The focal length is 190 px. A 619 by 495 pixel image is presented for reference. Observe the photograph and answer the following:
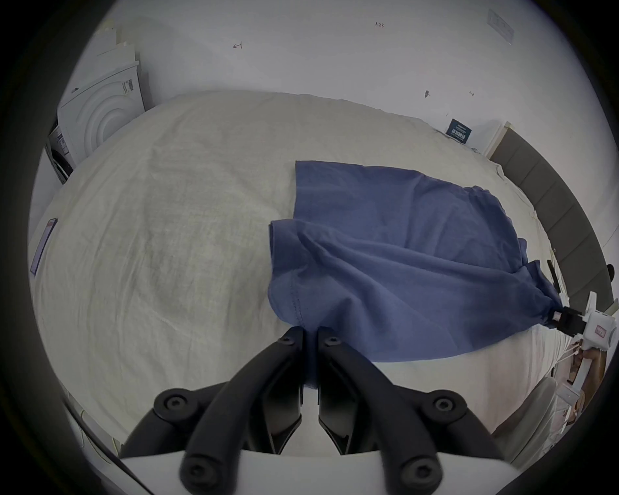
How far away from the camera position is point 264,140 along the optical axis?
1.056 feet

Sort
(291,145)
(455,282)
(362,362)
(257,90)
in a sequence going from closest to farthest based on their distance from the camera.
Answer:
(362,362) → (455,282) → (291,145) → (257,90)

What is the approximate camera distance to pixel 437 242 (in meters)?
0.219

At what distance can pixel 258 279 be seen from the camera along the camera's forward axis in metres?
0.179

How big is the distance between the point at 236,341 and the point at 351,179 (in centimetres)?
25.4

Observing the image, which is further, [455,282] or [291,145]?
[291,145]

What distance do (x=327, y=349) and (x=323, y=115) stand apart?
579mm

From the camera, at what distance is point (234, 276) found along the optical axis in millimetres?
177

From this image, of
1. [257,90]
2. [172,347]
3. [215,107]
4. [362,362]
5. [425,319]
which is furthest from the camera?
[257,90]

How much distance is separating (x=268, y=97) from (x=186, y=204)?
62.3 centimetres

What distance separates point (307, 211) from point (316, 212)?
0.033ft

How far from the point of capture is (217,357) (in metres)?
0.133

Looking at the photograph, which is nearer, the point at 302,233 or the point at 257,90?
the point at 302,233

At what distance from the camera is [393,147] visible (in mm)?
398

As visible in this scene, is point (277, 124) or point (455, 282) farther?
point (277, 124)

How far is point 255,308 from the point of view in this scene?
0.537ft

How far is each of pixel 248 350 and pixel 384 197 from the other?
252 mm

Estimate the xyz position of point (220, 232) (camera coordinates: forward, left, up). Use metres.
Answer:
(0.201, 0.104, 0.018)

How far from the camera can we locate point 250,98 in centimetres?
53.8

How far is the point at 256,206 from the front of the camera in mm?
228

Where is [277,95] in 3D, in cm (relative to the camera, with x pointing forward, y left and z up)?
(58.9, 13.5, 62.4)

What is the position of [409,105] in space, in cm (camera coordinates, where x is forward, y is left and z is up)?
(70.0, -53.2, 75.5)
